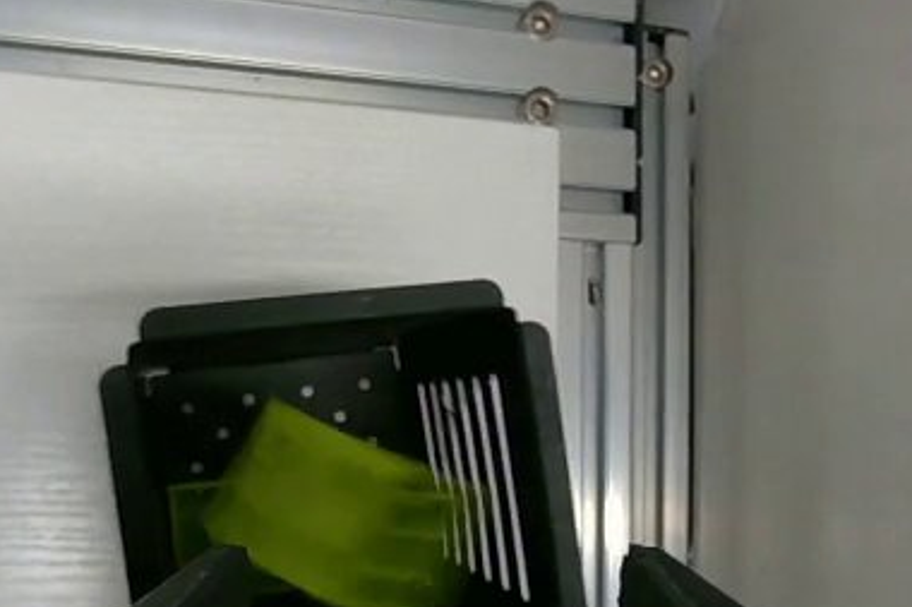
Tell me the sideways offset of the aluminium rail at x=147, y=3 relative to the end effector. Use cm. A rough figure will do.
8 cm left.

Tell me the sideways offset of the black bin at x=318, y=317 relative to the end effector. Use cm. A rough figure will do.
2 cm left.

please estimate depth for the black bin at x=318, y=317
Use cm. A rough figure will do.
17 cm.

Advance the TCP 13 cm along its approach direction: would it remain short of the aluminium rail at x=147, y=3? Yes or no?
Yes.

